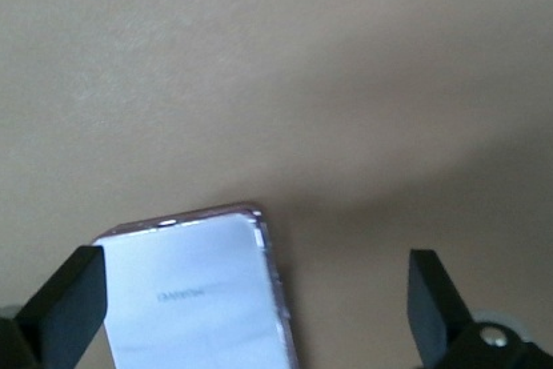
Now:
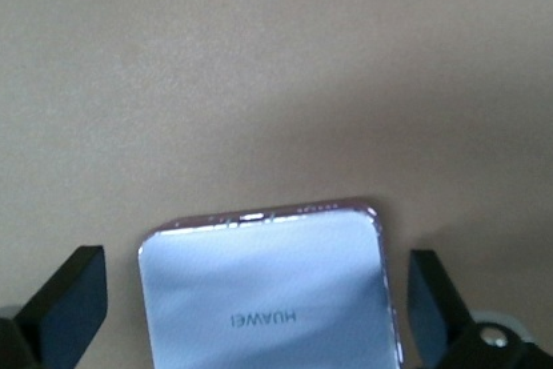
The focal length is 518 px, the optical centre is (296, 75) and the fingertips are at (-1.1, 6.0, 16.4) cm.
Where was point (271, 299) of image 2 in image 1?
[184, 280]
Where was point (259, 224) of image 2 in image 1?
[171, 228]
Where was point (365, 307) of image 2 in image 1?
[251, 282]
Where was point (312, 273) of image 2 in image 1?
[211, 261]
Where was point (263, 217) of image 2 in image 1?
[174, 223]
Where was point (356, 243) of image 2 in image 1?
[240, 238]
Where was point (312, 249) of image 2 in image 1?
[210, 244]
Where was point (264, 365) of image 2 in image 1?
[183, 328]
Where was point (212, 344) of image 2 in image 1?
[146, 316]
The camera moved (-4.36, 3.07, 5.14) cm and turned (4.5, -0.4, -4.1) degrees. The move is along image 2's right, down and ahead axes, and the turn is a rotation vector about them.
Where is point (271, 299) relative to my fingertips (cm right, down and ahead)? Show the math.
Match in image 1: (184, 280)
Lens distortion: small
Without the rotation = (184, 280) rotated by (-4.5, 0.4, 4.1) degrees = (168, 319)
Parallax in x = 168 - 271 = -103 px
Pixels from centre = 168 - 296 = -128 px
Depth = (focal length · move right - pixels from centre · move ahead) / parallax = (518 · (-4.36) - (-128) · 5.14) / (-103) = (-2258.48 - (-657.92)) / (-103) = -1600.56 / (-103) = 15.5 cm
Right of the camera = (x - centre x) · depth / focal length = (271 - 296) · 15.5 / 518 = -0.7 cm
Down from the camera = (y - centre y) · depth / focal length = (299 - 75) · 15.5 / 518 = 6.7 cm
From the fingertips = (right, down, depth) - fingertips = (-0.7, 6.7, 15.5) - (-1.1, 6.0, 16.4) = (0.4, 0.7, -0.9) cm
If I closed now, would that point be between the fingertips? yes
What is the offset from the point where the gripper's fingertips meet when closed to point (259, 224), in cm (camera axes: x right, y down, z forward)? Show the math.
Match in image 1: (171, 228)
Lens distortion: small
Without the rotation = (171, 228) rotated by (-4.5, 0.4, 4.1) degrees = (159, 263)
Parallax in x = 159 - 259 = -100 px
Pixels from centre = 159 - 296 = -137 px
Depth = (focal length · move right - pixels from centre · move ahead) / parallax = (518 · (-4.36) - (-137) · 5.14) / (-100) = (-2258.48 - (-704.18)) / (-100) = -1554.3 / (-100) = 15.5 cm
Right of the camera = (x - centre x) · depth / focal length = (259 - 296) · 15.5 / 518 = -1.1 cm
Down from the camera = (y - centre y) · depth / focal length = (224 - 75) · 15.5 / 518 = 4.5 cm
From the fingertips = (right, down, depth) - fingertips = (-1.1, 4.5, 15.5) - (-1.1, 6.0, 16.4) = (0.0, -1.5, -0.9) cm
If I closed now, would that point be between the fingertips? maybe
